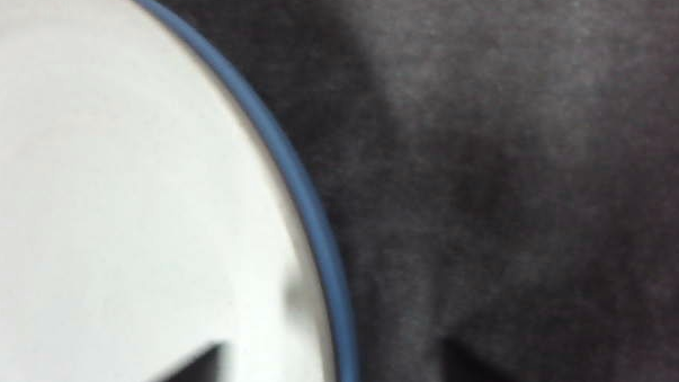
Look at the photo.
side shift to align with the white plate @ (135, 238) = left 6.2 centimeters
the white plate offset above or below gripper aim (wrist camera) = up 1.4 centimeters
